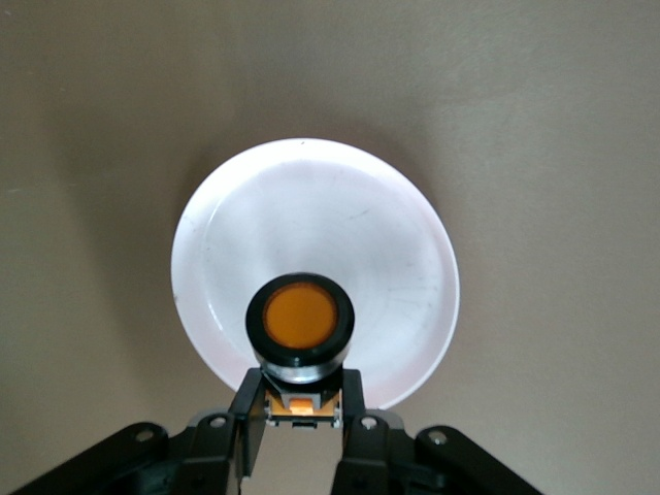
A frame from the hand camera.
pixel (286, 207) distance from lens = 0.255 metres
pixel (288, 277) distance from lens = 0.137 metres
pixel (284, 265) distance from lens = 0.266 metres
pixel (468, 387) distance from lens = 0.265 metres
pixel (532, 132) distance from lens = 0.220 metres
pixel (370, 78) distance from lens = 0.230 metres
